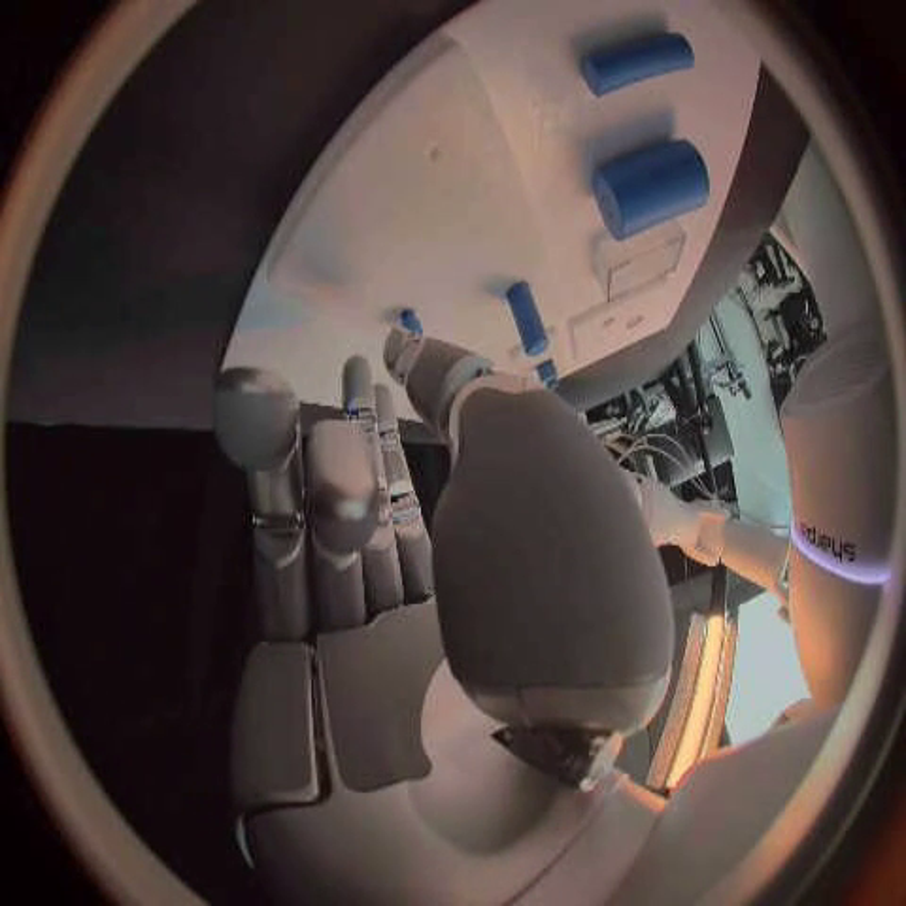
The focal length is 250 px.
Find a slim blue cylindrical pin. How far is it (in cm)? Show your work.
Position in the image: (533, 335)
Endpoints: (515, 283), (539, 354)
Span in pixels = sqrt((539 - 515)**2 + (354 - 283)**2) = 75 px
Physical span ~ 4.2 cm
Distance = focal length * physical span / span in pixels = 250 * 4.2 / 75 = 14.0 cm
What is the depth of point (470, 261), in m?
0.13
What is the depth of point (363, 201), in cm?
8.2
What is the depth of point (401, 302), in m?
0.15
